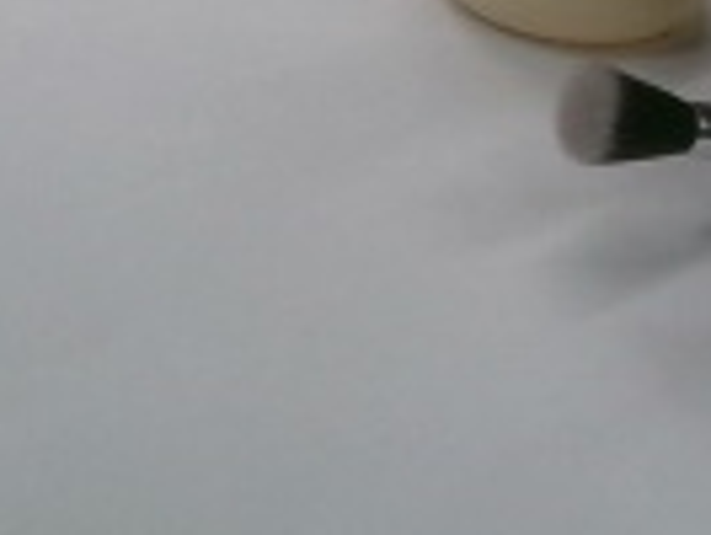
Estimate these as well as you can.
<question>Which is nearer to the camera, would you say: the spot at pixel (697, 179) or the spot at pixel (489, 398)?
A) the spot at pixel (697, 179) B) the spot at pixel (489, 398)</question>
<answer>B)</answer>
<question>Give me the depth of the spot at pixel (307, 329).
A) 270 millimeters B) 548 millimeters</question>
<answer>A)</answer>
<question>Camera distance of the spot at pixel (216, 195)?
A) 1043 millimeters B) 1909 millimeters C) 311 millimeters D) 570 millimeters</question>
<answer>C)</answer>
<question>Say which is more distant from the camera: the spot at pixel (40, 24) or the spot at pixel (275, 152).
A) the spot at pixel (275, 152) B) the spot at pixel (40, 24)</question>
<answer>B)</answer>
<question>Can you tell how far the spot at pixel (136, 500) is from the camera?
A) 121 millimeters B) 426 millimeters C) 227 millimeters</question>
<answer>C)</answer>
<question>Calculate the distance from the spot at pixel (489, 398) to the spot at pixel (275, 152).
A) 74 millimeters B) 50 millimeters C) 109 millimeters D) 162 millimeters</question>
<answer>C)</answer>
